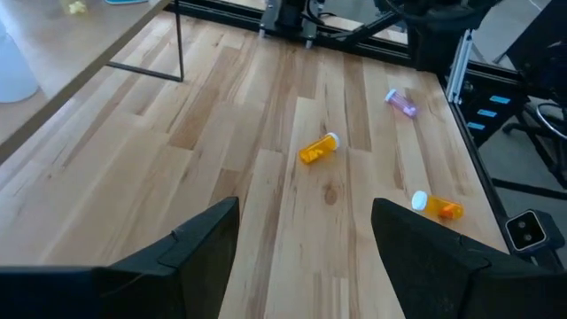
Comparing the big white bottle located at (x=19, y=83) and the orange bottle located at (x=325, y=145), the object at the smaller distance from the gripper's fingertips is the big white bottle.
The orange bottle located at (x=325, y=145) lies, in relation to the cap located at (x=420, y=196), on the left side of it in the image.
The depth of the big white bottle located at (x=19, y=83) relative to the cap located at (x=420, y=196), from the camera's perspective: closer.
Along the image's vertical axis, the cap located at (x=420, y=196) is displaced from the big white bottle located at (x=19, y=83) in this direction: down.
